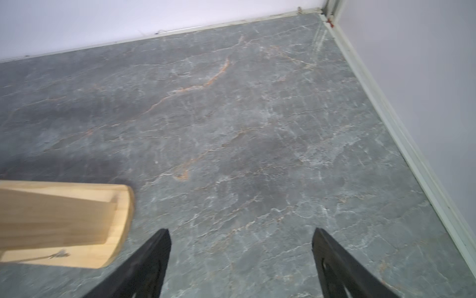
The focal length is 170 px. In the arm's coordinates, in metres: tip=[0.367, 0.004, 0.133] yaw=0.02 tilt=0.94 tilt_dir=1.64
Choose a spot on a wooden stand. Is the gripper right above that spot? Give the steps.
Wooden stand: at (65, 224)
Where the gripper would land: (245, 238)
Gap right in the image ≈ -0.161 m
Gap up in the image ≈ 0.009 m
Image right, in the arm's axes = (cos(yaw), sin(yaw)) = (cos(0.02), sin(0.02)) = (1.000, 0.020)
Image up, in the arm's axes = (-sin(yaw), cos(yaw)) = (-0.020, 1.000)
Move = gap right · image right + gap up · image up = -0.161 · (1.000, 0.020) + 0.009 · (-0.020, 1.000) = (-0.161, 0.006) m
New position = tip + move = (0.367, 0.004) + (-0.161, 0.006) = (0.206, 0.010) m
Distance to move = √((-0.161)² + 0.006²) = 0.161 m
Lined up (within 0.02 m)? 0.161 ≥ 0.02, so no
